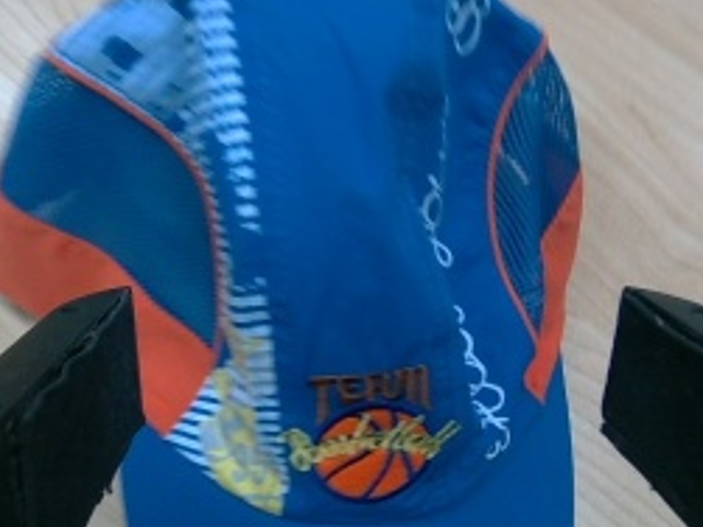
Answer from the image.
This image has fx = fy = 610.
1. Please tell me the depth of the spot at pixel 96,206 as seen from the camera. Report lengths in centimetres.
17.4 cm
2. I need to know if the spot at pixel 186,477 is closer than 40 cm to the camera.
Yes
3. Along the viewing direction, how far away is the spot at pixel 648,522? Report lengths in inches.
9.1 in
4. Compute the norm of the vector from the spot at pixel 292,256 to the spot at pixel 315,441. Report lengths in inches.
1.9 in
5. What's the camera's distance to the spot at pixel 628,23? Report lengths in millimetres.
288 mm
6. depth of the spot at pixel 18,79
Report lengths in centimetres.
23.3 cm
